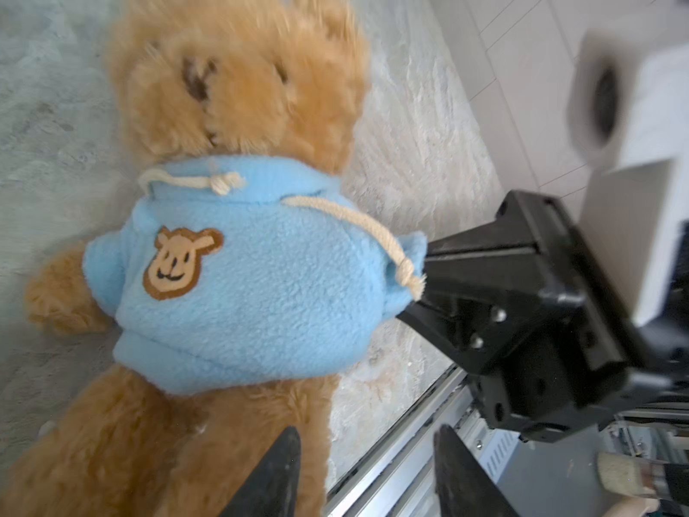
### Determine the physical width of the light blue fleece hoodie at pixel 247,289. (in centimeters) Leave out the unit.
9

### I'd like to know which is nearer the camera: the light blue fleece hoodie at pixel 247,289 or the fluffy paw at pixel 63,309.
light blue fleece hoodie

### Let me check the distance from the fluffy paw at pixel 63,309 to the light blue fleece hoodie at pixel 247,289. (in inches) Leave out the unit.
4

